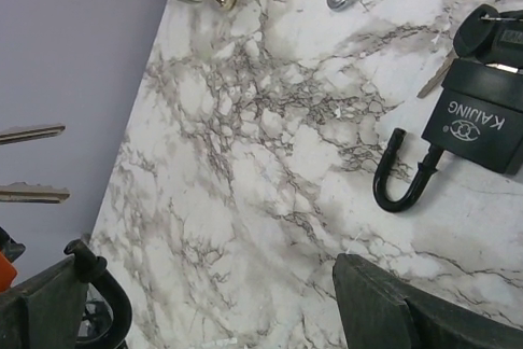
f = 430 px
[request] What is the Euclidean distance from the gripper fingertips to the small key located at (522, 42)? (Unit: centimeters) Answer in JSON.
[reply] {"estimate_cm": 19.7}
